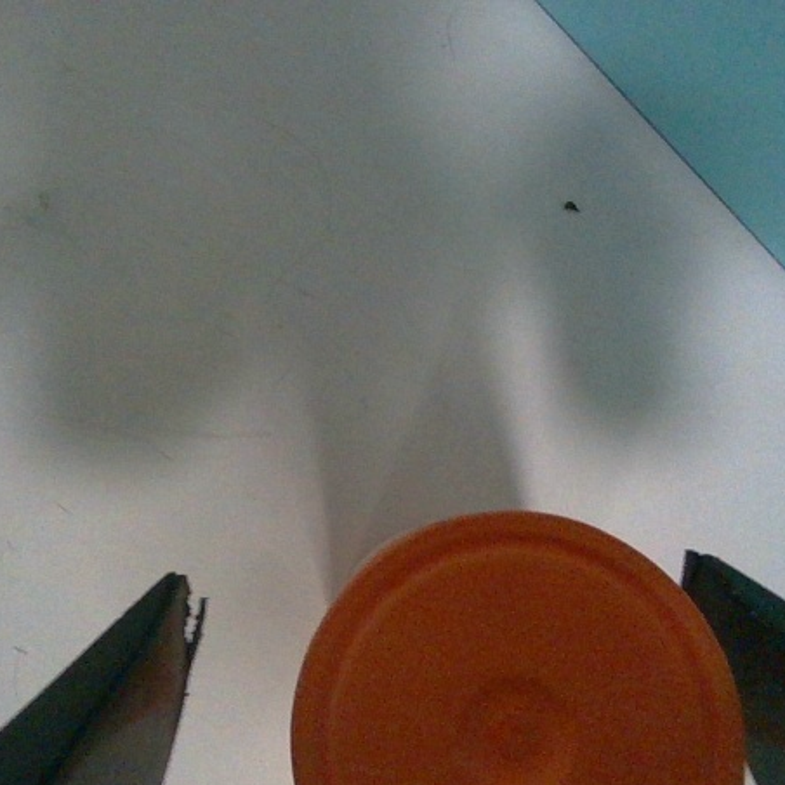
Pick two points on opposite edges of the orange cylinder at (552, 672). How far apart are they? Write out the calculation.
Actual size ≈ 4.3 cm
Endpoints: (301, 672), (730, 672)
Size in pixels = 730 - 301 = 429 px
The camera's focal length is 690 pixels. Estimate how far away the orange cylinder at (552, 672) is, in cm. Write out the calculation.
Distance from the camera = focal length * actual size / size in pixels = 690 * 4.3 / 429 = 6.9 cm
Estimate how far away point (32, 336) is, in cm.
15.6
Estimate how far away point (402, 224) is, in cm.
15.6
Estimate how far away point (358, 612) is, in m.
0.07
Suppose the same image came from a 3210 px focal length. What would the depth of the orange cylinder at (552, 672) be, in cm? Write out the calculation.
Distance from the camera = focal length * actual size / size in pixels = 3210 * 4.3 / 429 = 32.2 cm
